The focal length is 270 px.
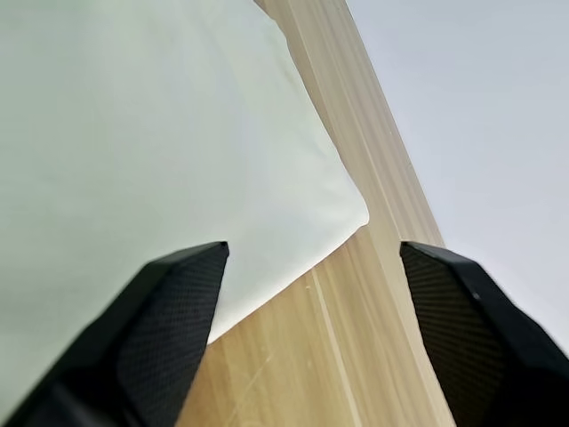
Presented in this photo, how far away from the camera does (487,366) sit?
0.178 ft

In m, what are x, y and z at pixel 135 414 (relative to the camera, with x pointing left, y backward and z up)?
(0.034, -0.060, -0.041)

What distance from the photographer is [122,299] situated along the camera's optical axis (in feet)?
0.214

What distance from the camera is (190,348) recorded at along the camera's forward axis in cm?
7.9

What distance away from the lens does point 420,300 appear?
3.36 inches

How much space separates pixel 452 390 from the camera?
6.8 centimetres

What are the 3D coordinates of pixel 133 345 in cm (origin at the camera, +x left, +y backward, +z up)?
(3.5, -6.1, -2.6)

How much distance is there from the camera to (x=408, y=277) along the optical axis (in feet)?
0.316

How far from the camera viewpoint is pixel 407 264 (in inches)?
3.78

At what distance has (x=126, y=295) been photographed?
66mm

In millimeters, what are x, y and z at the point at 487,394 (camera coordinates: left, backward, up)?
(-40, -54, -34)

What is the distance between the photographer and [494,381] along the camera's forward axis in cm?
5.2
